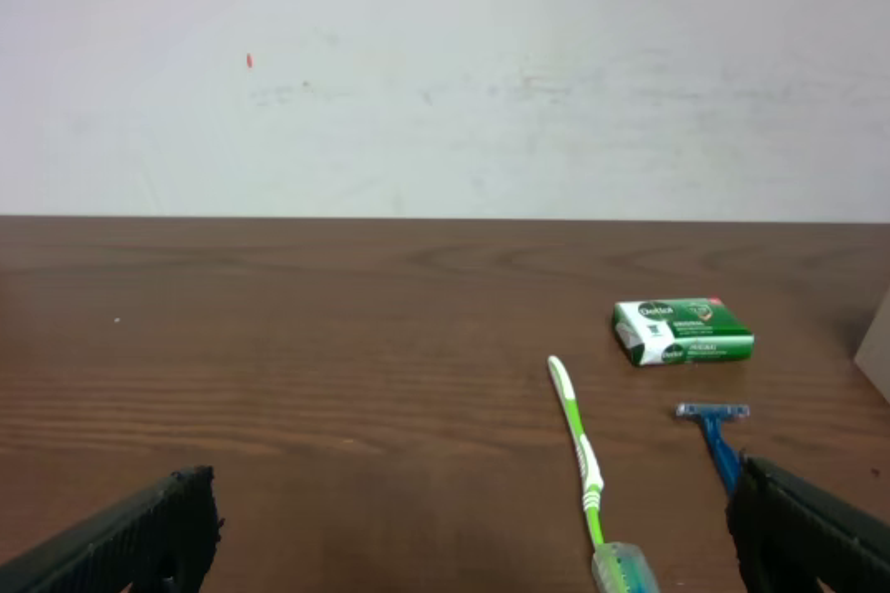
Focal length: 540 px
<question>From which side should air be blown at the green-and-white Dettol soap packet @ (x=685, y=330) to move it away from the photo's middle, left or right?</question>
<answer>Left</answer>
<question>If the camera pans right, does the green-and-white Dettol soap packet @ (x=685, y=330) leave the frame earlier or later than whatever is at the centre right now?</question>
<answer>Later</answer>
